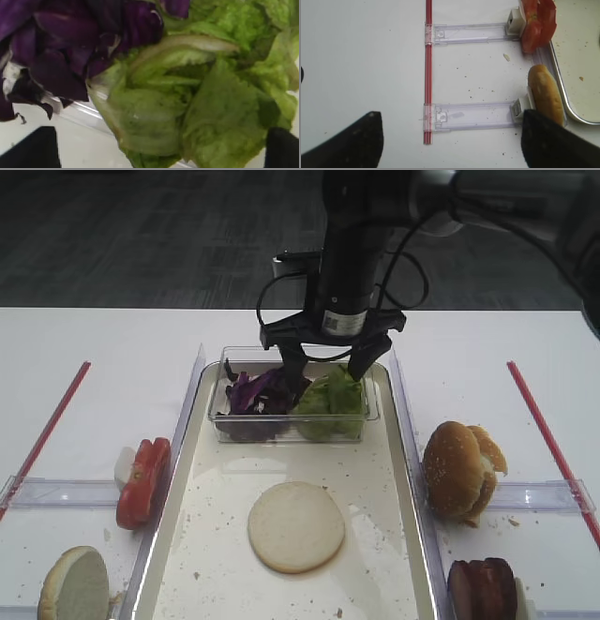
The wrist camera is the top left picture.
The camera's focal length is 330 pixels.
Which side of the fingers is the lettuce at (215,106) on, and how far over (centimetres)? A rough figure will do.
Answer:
Right by 2 cm
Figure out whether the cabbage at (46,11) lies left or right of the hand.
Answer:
Left
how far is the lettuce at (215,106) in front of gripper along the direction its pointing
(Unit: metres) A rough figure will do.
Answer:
Around 0.03 m
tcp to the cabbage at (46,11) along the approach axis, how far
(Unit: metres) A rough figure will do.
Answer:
Around 0.04 m
